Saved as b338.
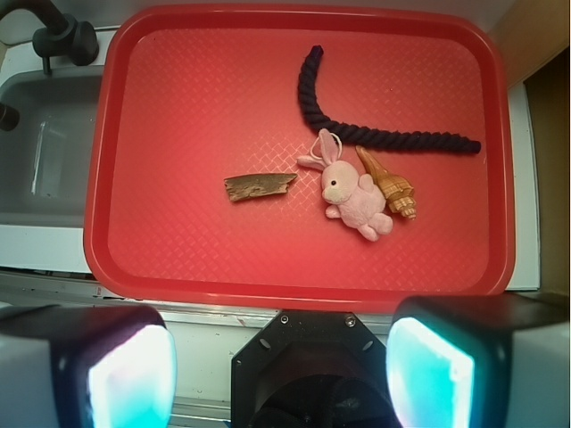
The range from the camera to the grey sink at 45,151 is 310 mm.
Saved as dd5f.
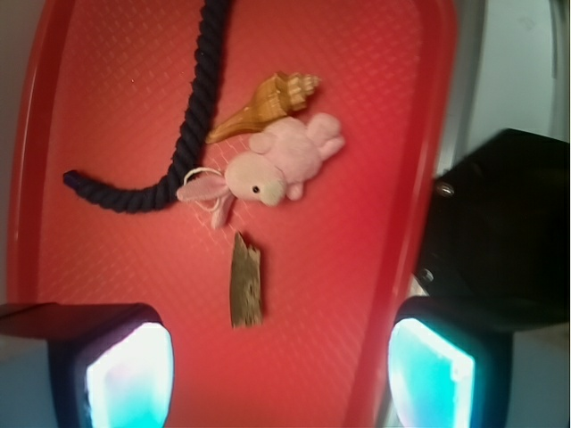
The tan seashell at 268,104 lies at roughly 182 mm from the camera.
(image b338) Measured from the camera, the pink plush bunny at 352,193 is 255 mm away.
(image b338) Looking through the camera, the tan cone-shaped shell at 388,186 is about 261 mm away.
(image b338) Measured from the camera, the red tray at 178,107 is 301 mm away.
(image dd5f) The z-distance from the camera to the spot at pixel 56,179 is 222 mm.
